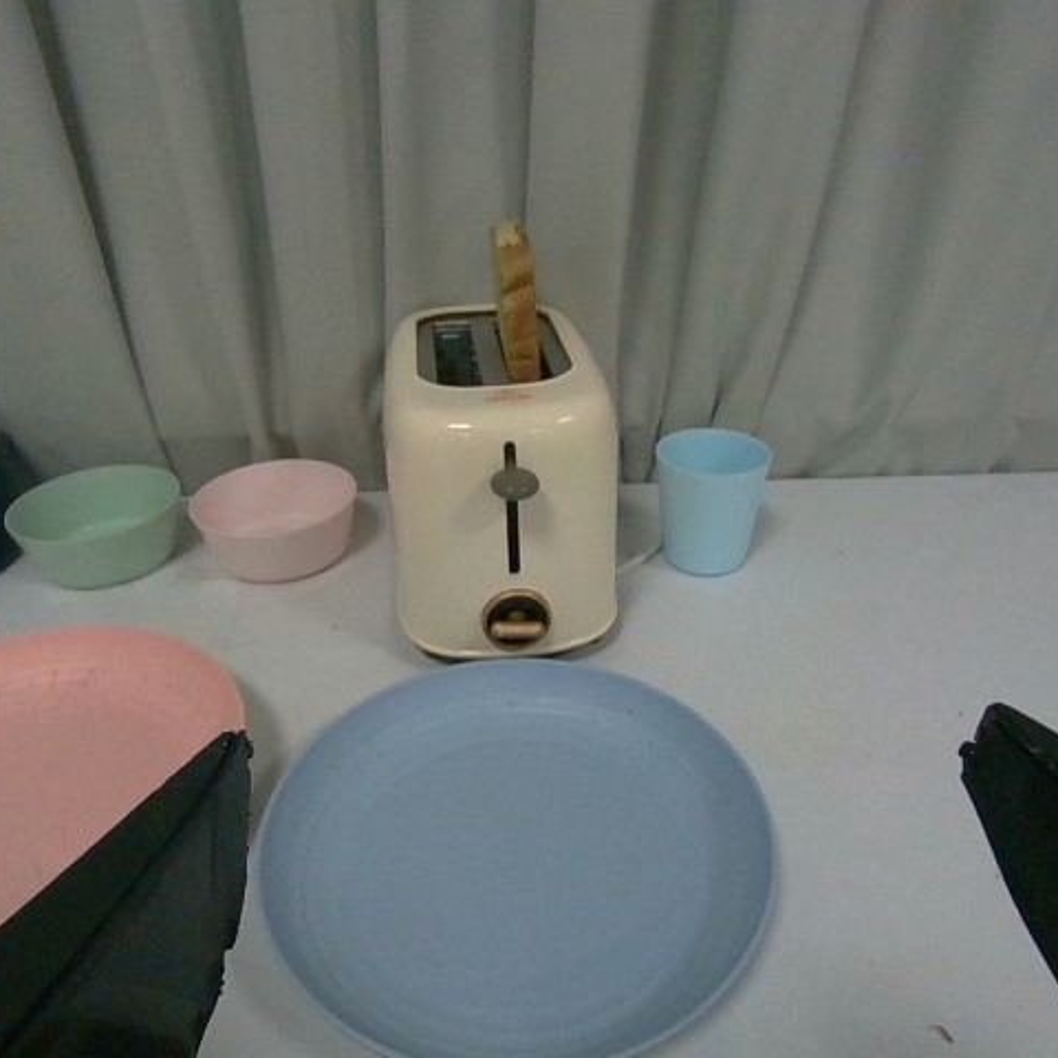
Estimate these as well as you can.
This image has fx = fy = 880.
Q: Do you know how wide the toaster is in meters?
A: About 0.125 metres.
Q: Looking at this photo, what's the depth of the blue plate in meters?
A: About 0.395 metres.
